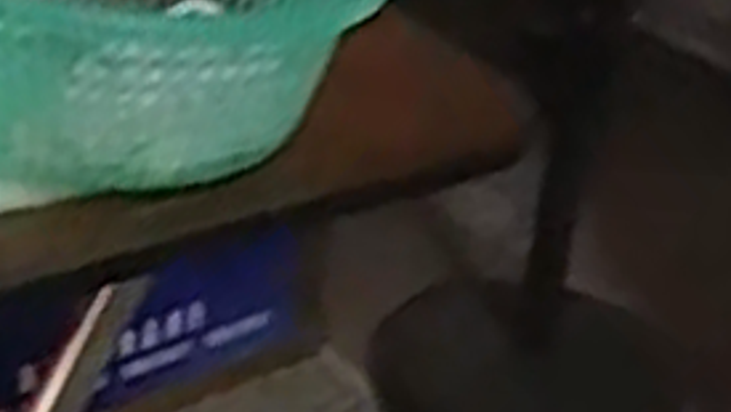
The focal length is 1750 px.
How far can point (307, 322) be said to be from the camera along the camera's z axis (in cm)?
177.1

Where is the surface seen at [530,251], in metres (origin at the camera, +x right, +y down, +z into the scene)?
(0.162, 0.045, 1.762)

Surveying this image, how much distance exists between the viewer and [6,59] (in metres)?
0.676

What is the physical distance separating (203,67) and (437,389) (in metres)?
1.130

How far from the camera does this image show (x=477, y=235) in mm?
1769

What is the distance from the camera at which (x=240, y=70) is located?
699 mm

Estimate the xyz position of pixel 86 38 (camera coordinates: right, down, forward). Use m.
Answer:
(-0.108, -0.065, 0.672)

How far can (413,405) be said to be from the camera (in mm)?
1805

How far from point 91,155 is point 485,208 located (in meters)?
1.084

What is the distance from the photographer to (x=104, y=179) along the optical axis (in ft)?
2.316

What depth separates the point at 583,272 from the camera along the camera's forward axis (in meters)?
1.755

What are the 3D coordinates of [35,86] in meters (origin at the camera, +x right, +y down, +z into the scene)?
(-0.131, -0.048, 0.688)

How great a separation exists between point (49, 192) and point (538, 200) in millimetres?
1089

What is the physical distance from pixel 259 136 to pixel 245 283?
3.253 ft

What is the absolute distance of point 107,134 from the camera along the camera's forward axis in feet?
2.266

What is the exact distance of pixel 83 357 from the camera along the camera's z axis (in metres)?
0.834

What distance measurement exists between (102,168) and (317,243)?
1.042 m

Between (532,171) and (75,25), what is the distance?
112.6 cm
